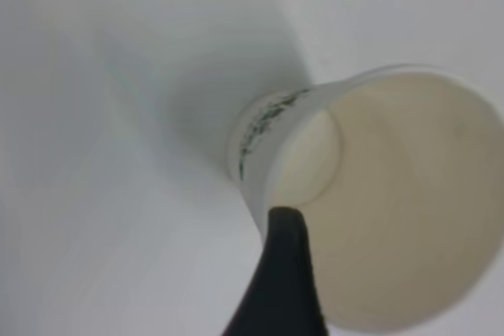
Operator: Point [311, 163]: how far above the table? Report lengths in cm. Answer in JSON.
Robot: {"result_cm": 2.4}
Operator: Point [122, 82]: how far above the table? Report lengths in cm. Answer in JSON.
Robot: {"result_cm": 0.0}
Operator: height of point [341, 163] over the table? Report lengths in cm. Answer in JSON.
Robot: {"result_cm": 2.8}
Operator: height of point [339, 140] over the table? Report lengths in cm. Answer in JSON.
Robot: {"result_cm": 2.6}
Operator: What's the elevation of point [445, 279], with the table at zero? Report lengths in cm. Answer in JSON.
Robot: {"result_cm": 11.7}
